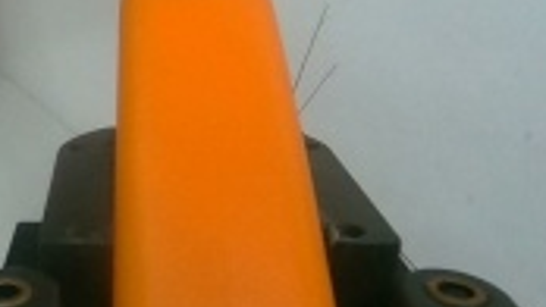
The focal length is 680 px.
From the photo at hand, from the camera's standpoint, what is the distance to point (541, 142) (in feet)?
0.730

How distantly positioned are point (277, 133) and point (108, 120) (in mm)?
166

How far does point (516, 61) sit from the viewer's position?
0.244m

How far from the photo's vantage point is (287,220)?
0.078 m

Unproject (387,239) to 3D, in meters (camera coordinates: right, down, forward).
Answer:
(0.013, 0.010, 0.083)

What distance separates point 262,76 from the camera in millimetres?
89

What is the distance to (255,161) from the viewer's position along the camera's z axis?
0.269 feet

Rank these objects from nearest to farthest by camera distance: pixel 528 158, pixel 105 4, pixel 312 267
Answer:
pixel 312 267, pixel 528 158, pixel 105 4

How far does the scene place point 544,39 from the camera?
0.818 ft

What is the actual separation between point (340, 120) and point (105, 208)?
0.156m

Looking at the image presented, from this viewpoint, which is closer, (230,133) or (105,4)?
(230,133)

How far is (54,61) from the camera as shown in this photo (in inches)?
10.29

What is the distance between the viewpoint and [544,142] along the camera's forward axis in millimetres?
222

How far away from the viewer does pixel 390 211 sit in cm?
21.0

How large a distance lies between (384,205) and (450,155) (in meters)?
0.027

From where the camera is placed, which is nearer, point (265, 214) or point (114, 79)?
point (265, 214)

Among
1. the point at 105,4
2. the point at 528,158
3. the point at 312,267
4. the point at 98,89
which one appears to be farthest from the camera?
the point at 105,4

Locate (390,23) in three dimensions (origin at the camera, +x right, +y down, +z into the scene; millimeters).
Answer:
(41, -47, 260)

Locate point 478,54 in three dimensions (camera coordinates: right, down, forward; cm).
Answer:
(6.7, -3.3, 24.7)

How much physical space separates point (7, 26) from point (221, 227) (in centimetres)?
23.7

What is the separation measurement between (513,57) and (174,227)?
0.639 feet

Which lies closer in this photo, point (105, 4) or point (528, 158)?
point (528, 158)
